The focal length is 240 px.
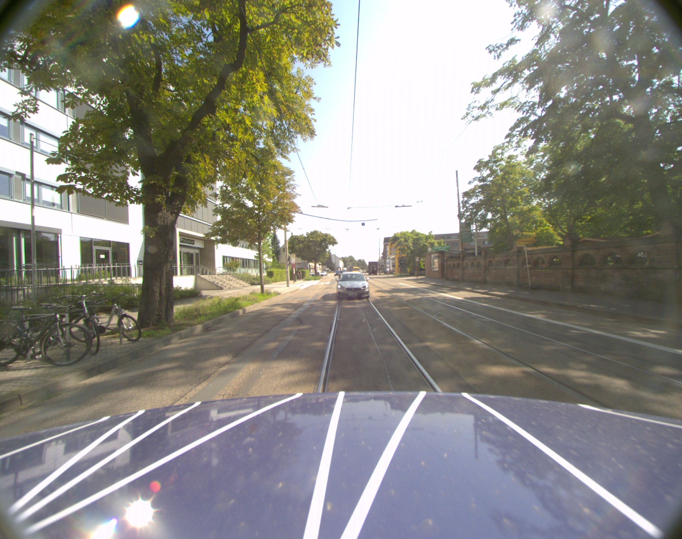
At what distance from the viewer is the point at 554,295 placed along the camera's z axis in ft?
38.1

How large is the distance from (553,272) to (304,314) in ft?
41.9

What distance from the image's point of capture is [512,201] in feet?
62.5

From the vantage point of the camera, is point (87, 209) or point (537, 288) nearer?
point (537, 288)

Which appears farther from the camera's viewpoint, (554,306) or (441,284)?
(441,284)

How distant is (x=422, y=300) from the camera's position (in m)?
12.0

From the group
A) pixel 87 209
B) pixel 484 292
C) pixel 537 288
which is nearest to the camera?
pixel 537 288

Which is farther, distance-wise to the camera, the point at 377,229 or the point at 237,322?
the point at 377,229

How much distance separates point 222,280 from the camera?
23569mm

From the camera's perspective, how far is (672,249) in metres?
7.78

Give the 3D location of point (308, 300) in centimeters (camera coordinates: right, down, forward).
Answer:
(-197, 163, 1394)

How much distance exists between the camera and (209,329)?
7.53 metres

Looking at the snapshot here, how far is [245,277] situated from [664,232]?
97.6ft

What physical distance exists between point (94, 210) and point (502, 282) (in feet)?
93.8

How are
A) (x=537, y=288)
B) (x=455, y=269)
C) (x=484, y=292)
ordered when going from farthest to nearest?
(x=455, y=269) > (x=484, y=292) > (x=537, y=288)

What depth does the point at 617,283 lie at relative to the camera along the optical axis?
9416mm

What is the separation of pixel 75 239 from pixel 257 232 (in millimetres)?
12350

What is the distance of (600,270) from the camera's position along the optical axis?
9.99 meters

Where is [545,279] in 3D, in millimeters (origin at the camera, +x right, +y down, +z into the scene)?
(10917, 399, 12891)

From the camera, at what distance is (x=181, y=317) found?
336 inches

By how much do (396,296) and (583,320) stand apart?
7.93 m

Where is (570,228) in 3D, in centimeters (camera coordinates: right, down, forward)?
(2797, -534, 2942)

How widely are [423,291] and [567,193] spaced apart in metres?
9.46
